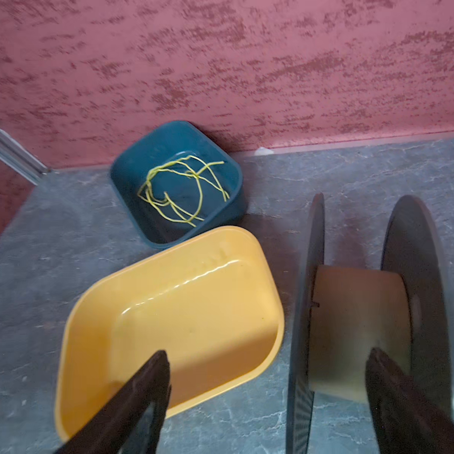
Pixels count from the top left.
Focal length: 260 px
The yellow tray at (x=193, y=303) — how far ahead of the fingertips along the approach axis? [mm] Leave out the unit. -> 200
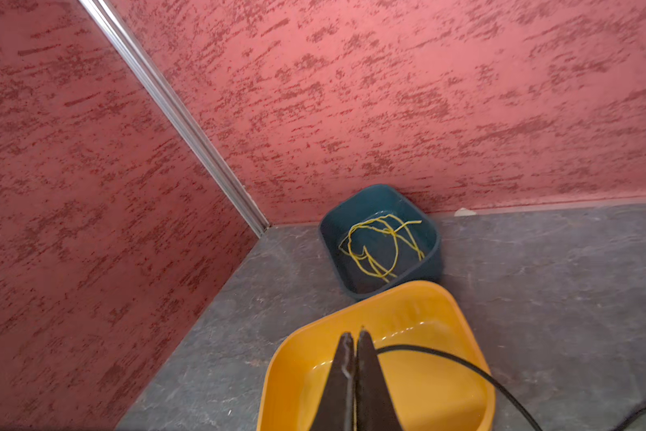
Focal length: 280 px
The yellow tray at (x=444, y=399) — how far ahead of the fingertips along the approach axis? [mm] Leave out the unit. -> 107
